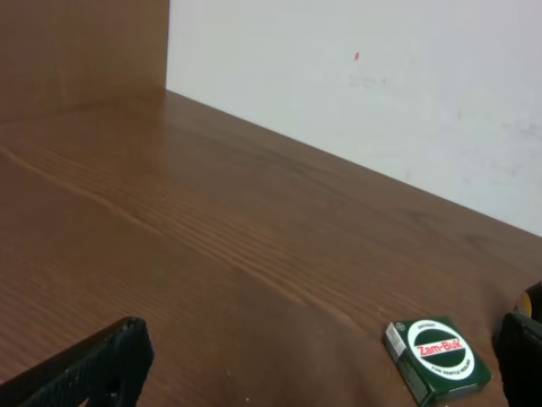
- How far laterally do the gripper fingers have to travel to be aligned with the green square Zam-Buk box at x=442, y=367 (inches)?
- right by 3.8 in
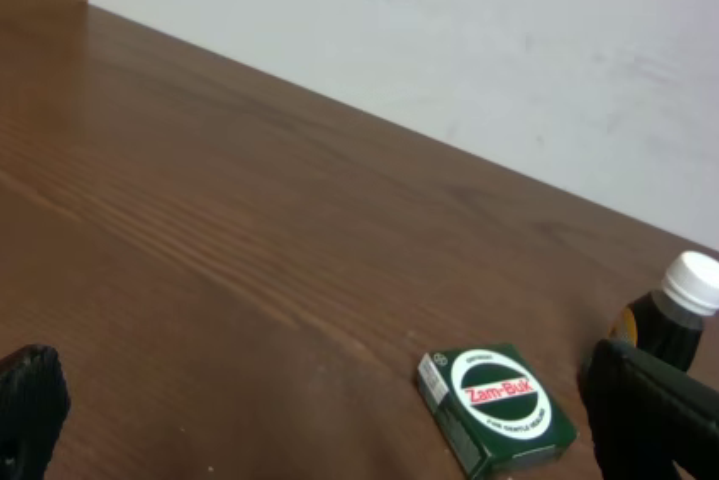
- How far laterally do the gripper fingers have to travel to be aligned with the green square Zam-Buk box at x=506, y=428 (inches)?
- right by 3.9 in
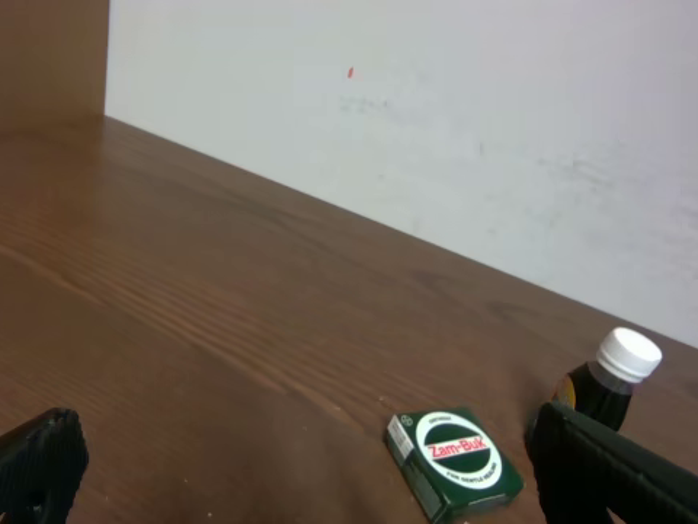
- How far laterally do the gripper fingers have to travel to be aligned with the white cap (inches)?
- right by 7.9 in
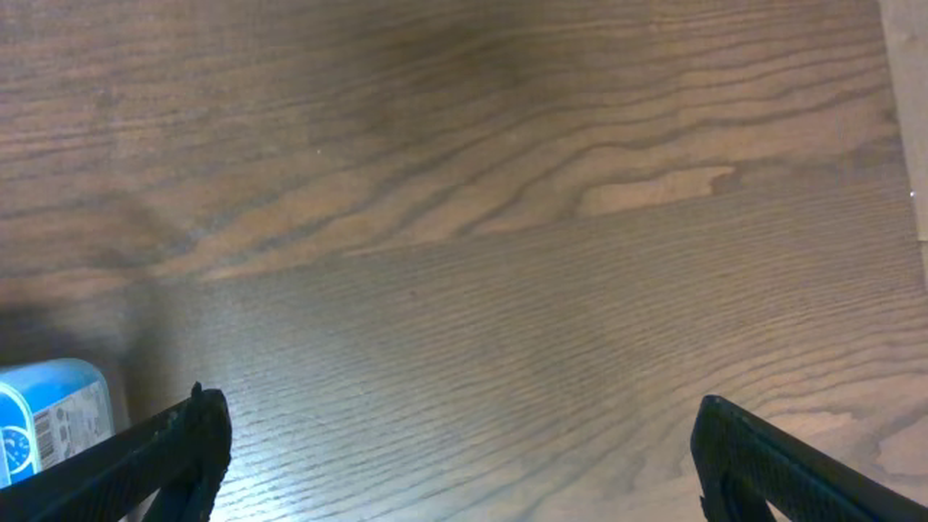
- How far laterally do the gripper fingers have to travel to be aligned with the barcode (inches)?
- left by 6.9 in
